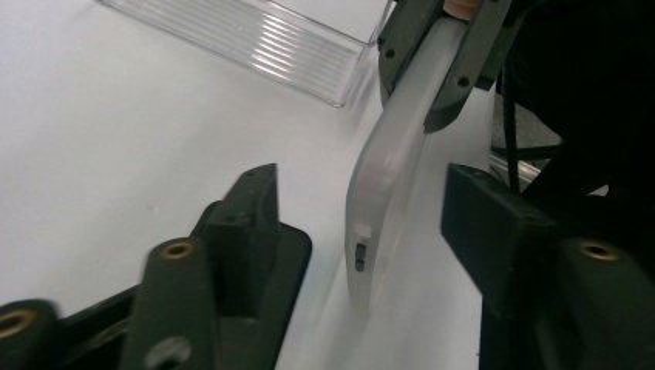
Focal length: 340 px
Question: Quick one: depth of the case near 394,176?
Options: 40 mm | 87 mm | 19 mm | 186 mm
Answer: 87 mm

Question: Tell me how far it is between the case near 394,176 and the spot at 391,321.
Options: 280 mm | 174 mm | 109 mm
Answer: 174 mm

Question: Which lies at the greater depth: the spot at 300,335 or the spot at 509,265?
Options: the spot at 300,335 | the spot at 509,265
Answer: the spot at 300,335

Question: What depth does the camera see the spot at 226,285 at?
Options: 34 mm | 74 mm
Answer: 74 mm

Question: For the spot at 420,312 and the spot at 176,279, which is farther from the camera?
Options: the spot at 176,279 | the spot at 420,312
Answer: the spot at 420,312

Question: Distance of the spot at 292,292 from the lens?
Options: 211 mm | 1279 mm | 701 mm | 384 mm
Answer: 211 mm

Question: At what distance from the camera does the spot at 391,321 appear?
Options: 109 mm | 230 mm | 51 mm
Answer: 230 mm

